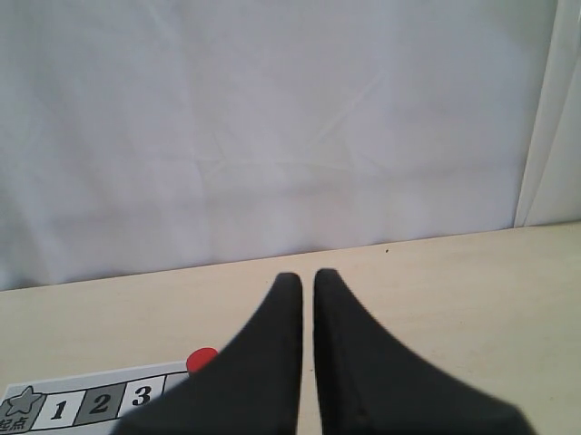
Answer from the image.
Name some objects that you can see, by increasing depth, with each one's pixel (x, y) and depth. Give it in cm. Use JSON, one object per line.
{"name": "white number game board", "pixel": [91, 404], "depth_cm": 50.0}
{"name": "white fabric curtain", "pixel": [140, 136], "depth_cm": 61.5}
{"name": "white fabric curtain", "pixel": [551, 185], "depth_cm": 64.5}

